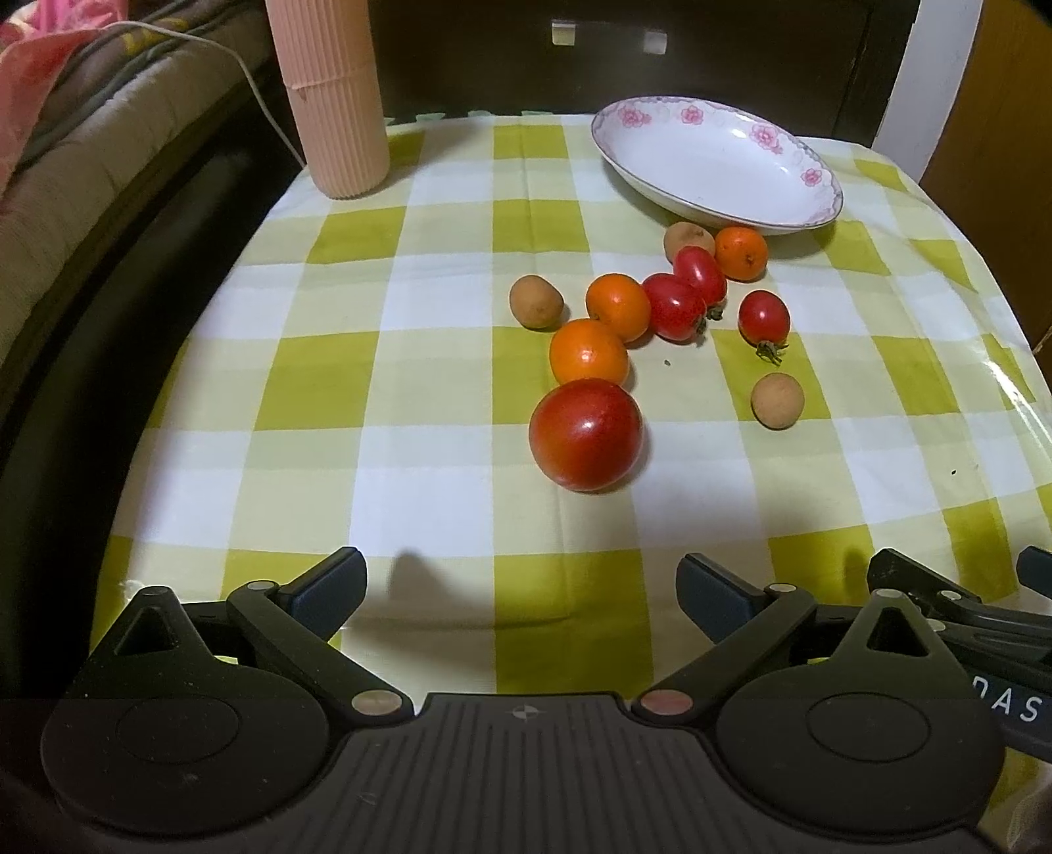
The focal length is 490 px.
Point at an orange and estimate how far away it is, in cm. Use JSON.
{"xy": [589, 353], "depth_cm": 20.0}
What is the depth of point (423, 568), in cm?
18.0
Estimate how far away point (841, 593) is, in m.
0.173
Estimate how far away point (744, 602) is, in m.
0.099
